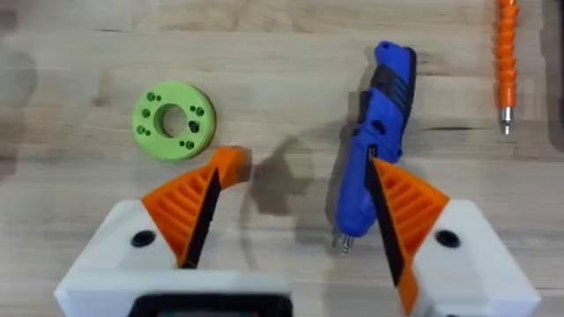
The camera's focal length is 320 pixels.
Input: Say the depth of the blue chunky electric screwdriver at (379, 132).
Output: The blue chunky electric screwdriver at (379, 132) sits about 12.8in away.
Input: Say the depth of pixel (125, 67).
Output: Pixel (125, 67) sits about 14.9in away.
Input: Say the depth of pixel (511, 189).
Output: Pixel (511, 189) sits about 14.1in away.
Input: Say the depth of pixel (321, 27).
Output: Pixel (321, 27) sits about 14.4in away.
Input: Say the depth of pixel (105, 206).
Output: Pixel (105, 206) sits about 14.9in away.
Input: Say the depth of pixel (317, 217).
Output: Pixel (317, 217) sits about 14.5in away.
